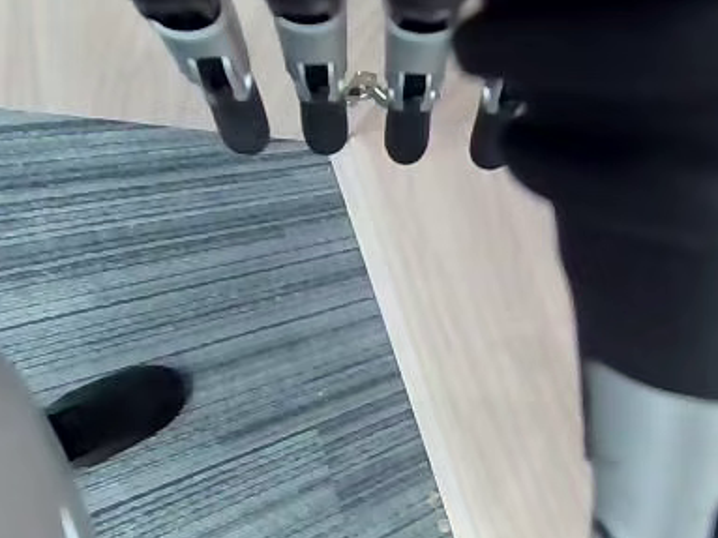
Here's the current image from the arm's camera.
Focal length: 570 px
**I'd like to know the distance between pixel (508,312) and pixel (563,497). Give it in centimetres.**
About 21.9 cm.

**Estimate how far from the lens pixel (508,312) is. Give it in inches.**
About 26.1 in.

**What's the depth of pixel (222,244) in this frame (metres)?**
About 0.613 m.

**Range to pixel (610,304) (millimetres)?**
About 57 mm.

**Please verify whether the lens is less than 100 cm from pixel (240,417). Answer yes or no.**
Yes.

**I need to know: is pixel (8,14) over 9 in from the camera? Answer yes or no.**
Yes.

